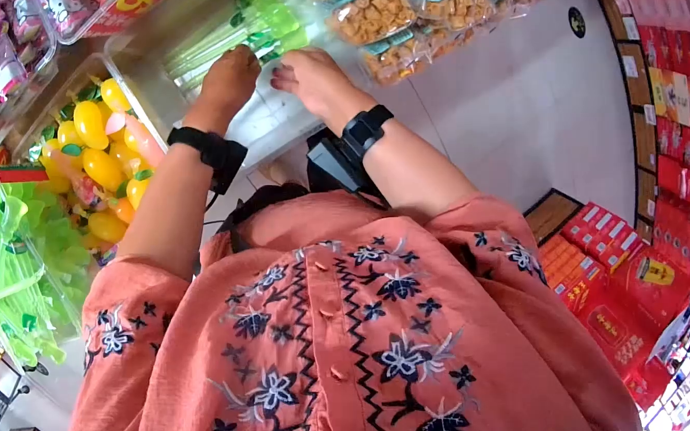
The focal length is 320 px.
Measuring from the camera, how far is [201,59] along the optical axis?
465 mm

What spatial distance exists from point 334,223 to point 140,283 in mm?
208

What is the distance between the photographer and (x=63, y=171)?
0.36 meters

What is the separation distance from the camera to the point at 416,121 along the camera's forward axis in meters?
1.35

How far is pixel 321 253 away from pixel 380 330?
3.87 inches

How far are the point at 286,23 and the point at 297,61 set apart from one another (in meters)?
0.19

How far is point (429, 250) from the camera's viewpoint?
25.1cm

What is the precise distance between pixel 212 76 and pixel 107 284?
0.927 ft

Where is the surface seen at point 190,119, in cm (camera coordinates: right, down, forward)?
(-17.0, -10.9, 31.4)

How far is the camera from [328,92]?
0.35 meters

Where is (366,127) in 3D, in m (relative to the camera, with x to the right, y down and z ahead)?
(0.025, -0.093, 0.331)

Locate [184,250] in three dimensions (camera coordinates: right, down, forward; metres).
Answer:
(-0.156, 0.036, 0.283)

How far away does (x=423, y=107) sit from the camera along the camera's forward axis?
131.2cm

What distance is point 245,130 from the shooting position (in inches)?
20.95

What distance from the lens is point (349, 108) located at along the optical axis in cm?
34.5

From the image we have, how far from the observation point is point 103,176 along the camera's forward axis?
1.316 ft
